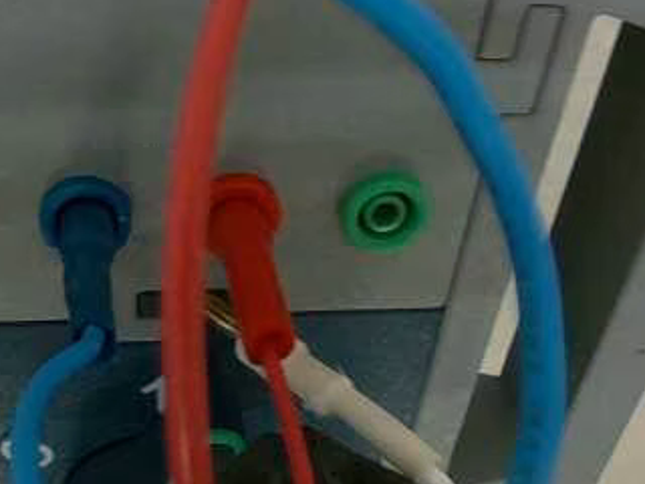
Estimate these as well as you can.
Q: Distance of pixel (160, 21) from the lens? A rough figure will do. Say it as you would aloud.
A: four inches
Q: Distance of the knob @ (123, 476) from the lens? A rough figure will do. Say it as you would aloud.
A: six inches
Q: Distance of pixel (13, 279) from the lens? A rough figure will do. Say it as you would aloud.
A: five inches
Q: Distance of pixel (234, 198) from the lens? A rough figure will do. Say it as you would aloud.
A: five inches
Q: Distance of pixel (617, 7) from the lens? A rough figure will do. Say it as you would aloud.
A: five inches
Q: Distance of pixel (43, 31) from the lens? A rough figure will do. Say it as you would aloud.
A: four inches
